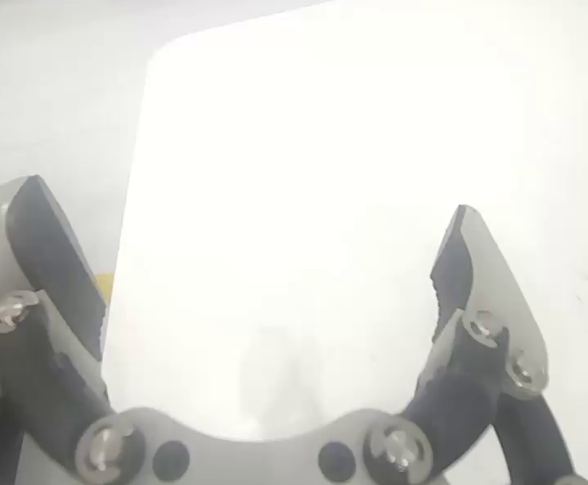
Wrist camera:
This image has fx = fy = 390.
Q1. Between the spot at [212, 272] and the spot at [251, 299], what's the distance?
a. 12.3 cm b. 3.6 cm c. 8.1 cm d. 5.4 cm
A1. b. 3.6 cm

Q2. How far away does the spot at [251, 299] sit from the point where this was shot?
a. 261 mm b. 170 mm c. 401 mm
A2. a. 261 mm

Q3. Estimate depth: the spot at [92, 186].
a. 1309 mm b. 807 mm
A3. a. 1309 mm

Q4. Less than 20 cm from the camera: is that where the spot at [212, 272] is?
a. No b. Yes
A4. a. No

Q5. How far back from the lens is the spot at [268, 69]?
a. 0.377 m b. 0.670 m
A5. a. 0.377 m

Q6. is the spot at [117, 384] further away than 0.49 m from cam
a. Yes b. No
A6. b. No

